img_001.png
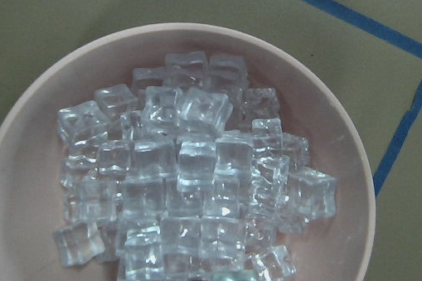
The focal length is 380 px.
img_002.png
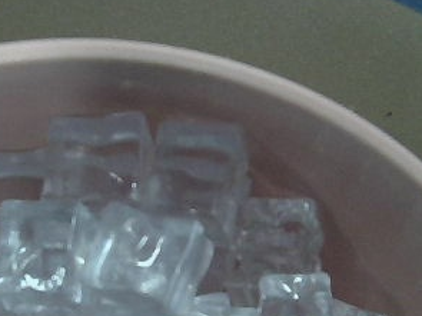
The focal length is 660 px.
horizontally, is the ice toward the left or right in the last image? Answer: Left.
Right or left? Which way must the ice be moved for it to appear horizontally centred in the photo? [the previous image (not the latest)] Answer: Right.
